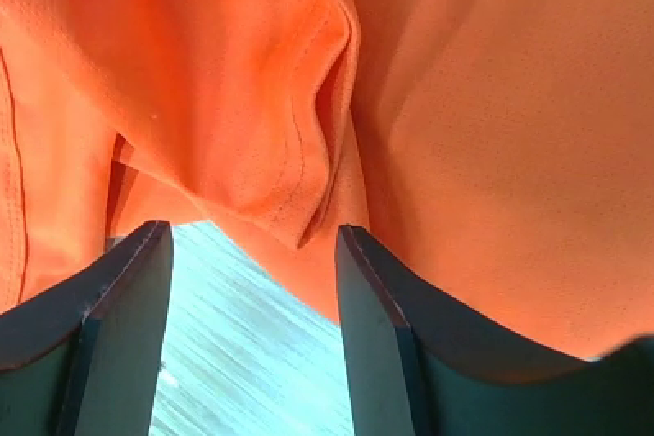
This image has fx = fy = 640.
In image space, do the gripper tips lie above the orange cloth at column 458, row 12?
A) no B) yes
A

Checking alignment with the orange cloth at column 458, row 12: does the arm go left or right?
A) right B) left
A

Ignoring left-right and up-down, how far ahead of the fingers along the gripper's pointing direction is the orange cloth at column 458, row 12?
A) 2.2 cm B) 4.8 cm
B

